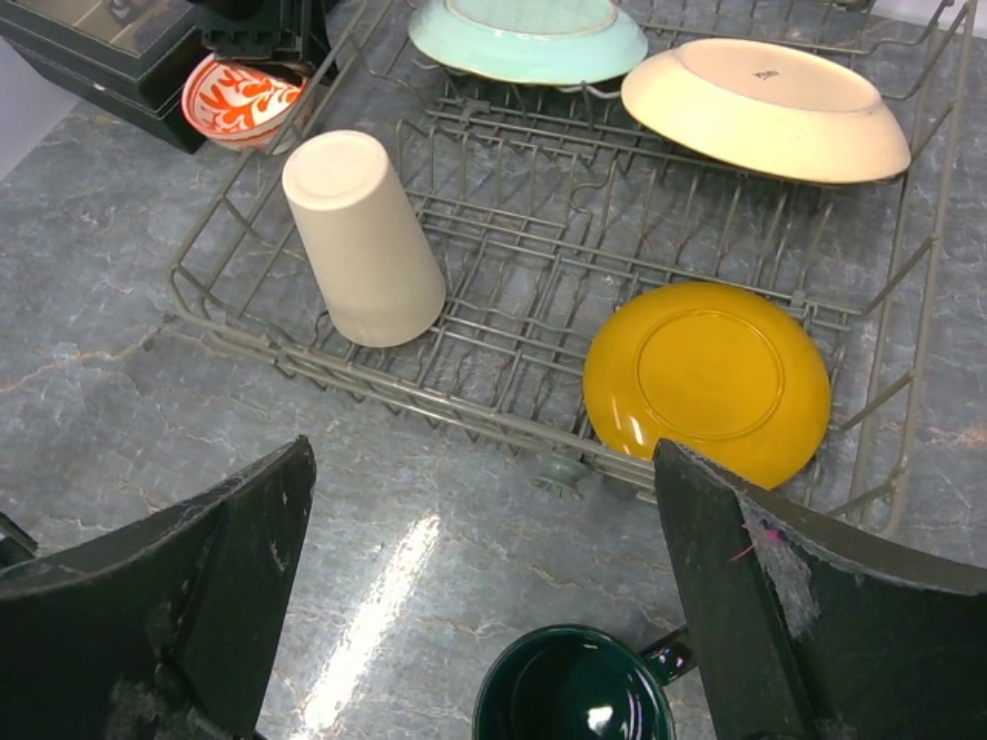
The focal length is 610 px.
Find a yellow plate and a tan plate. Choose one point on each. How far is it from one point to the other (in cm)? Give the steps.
Yellow plate: at (704, 366), depth: about 37.3 cm
Tan plate: at (773, 108), depth: about 35.5 cm
Difference in the image plane: about 15.7 cm
Depth difference = 37.3 - 35.5 = 1.8 cm
Total distance = sqrt(difference in the image plane^2 + depth difference^2) = sqrt(15.7^2 + 1.8^2) = 15.8 cm
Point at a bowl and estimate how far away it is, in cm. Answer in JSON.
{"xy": [235, 104], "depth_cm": 54.1}
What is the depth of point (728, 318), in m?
0.385
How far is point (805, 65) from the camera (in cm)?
42.1
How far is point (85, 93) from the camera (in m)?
0.596
